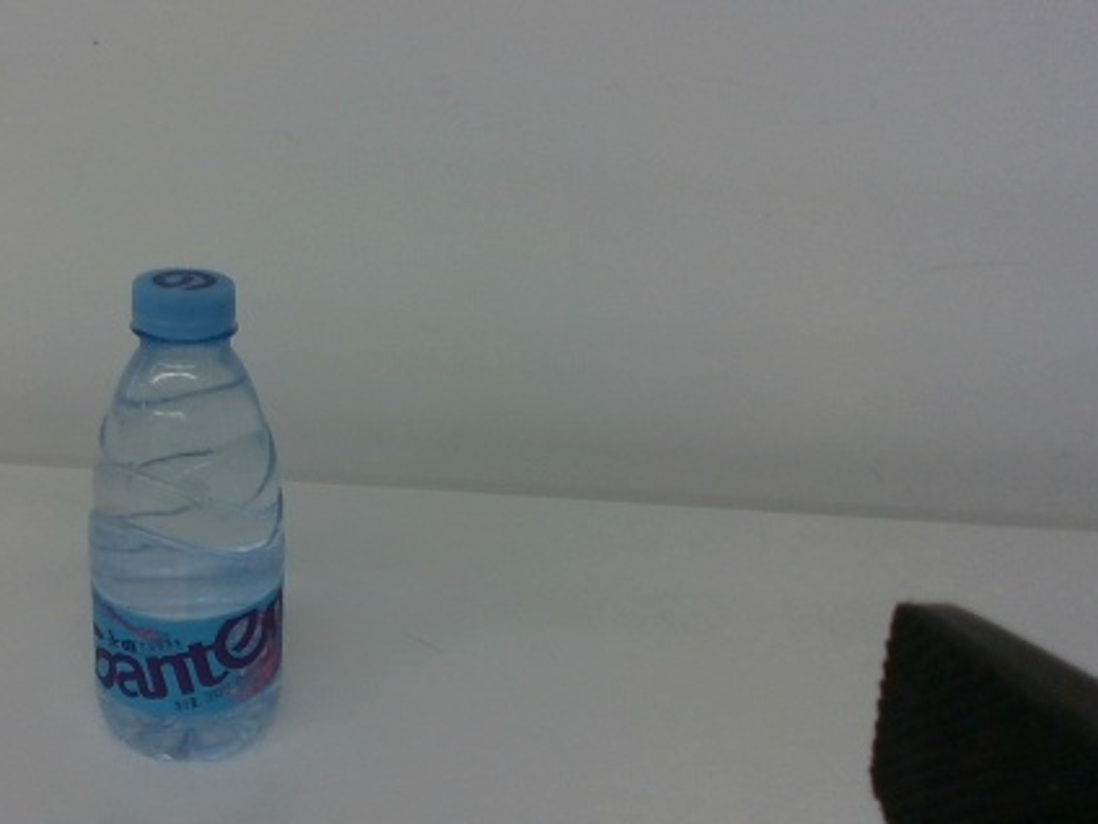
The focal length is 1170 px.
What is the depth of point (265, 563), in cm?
38.6
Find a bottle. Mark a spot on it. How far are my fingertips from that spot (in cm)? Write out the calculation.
Where the fingertips would meet: at (443, 736), depth ≈ 11.9 cm
Bottle: at (187, 498), depth ≈ 36.3 cm
Ahead = object depth − fingertip depth = 36.3 − 11.9 = 24.4 cm
Right of the fingertips ≈ -6.6 cm
Down from the fingertips ≈ -0.8 cm
Straight-line distance = √(ahead² + right² + down²) = √(24.4² + (-6.6)² + (-0.8)²) = 25.3 cm
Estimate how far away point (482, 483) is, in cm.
66.5
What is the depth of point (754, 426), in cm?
64.5
